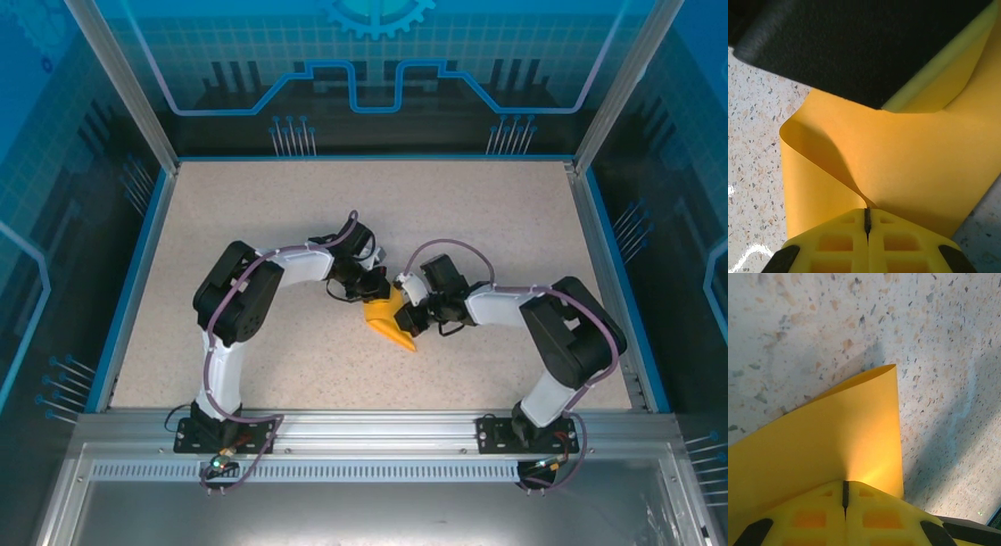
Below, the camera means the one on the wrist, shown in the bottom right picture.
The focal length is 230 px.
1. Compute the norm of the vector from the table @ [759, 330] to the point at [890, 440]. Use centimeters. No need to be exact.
Just about 7 centimeters.
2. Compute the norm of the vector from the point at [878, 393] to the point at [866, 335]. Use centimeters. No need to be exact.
Just about 2 centimeters.
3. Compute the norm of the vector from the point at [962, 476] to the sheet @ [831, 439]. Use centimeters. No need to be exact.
Just about 16 centimeters.
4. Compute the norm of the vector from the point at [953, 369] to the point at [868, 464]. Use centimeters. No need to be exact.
Just about 7 centimeters.
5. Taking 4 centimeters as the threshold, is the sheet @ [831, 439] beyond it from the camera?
Yep.
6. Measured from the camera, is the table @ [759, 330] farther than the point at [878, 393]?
Nope.
